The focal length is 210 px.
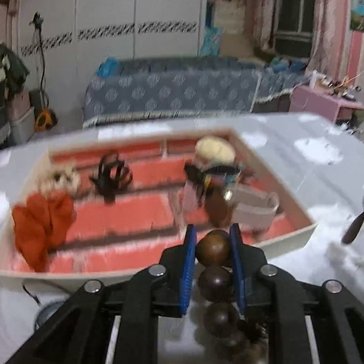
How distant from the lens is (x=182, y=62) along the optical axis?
2733mm

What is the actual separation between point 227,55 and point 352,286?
368.7 centimetres

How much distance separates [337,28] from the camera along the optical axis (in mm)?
1381

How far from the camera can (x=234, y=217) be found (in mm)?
202

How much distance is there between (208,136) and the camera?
35.3 centimetres

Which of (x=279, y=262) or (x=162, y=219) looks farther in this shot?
(x=162, y=219)

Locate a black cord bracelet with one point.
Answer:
(37, 300)

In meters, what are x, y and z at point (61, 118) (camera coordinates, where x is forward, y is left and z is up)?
(2.767, 1.844, 0.922)

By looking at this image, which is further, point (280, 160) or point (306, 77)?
point (306, 77)

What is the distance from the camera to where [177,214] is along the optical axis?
24.1 centimetres

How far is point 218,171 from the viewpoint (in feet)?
0.816

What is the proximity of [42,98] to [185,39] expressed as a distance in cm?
231.1

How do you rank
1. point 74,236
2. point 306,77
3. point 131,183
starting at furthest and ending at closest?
1. point 306,77
2. point 131,183
3. point 74,236

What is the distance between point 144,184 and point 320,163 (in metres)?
0.287

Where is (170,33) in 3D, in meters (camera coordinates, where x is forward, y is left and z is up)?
(2.701, 0.257, 2.249)

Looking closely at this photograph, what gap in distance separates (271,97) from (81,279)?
1.800m

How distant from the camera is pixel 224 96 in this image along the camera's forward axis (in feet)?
4.800

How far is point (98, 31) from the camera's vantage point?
2.401 m
